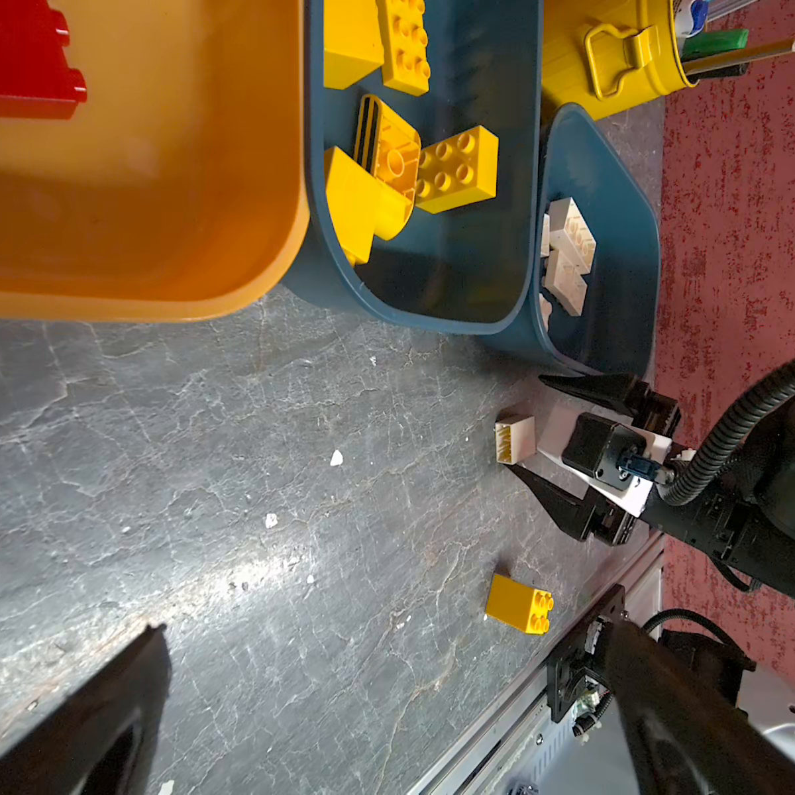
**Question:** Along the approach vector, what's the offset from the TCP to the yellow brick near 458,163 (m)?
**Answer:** 0.228

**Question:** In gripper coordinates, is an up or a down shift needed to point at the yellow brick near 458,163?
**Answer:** up

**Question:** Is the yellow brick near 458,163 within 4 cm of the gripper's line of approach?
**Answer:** no

